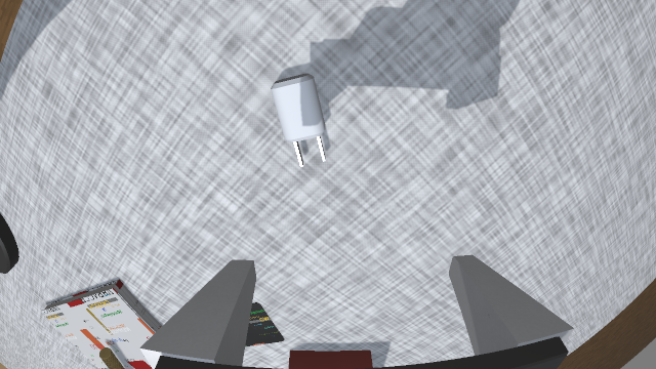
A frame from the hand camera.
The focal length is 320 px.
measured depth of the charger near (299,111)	0.156 m
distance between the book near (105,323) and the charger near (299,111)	0.283 m
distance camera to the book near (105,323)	0.243 m
